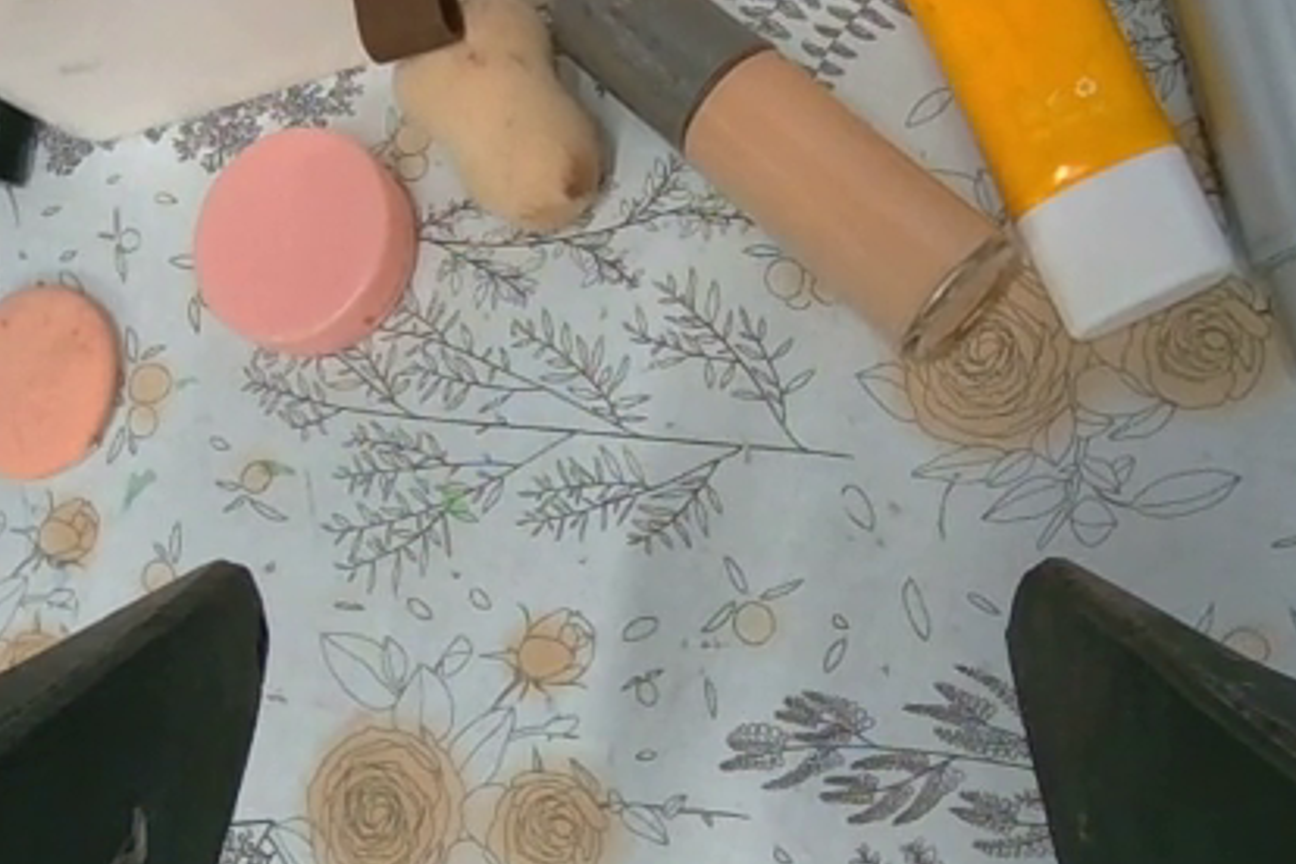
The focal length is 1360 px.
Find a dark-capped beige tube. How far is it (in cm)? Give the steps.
Location: (865, 220)
Edge pixels: (730, 197), (824, 88)
Apparent size = √((824 - 730)² + (197 - 88)²) = 144 px
Actual size ≈ 3.0 cm
Depth = focal length · actual size / apparent size = 1360 · 3.0 / 144 = 28.3 cm
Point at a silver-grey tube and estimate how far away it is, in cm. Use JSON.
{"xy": [1288, 79], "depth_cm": 25.1}
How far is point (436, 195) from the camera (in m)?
0.34
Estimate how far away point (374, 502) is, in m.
0.33
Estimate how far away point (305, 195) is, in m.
0.33
